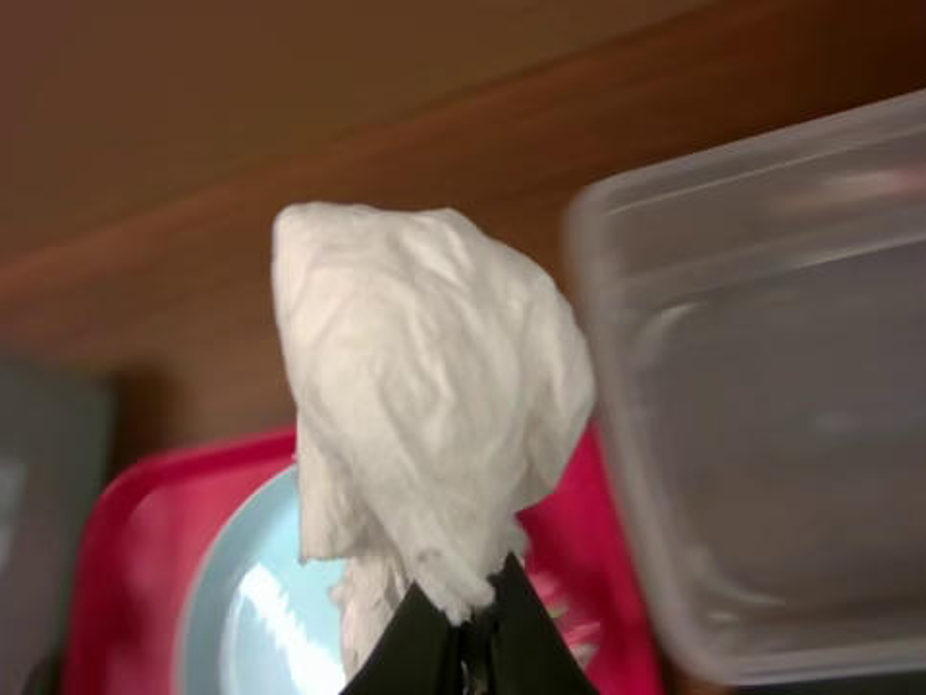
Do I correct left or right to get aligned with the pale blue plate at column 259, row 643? left
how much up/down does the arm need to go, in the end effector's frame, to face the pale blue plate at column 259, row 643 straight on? down 7.7 inches
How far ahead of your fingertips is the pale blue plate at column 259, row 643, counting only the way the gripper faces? 5.9 inches
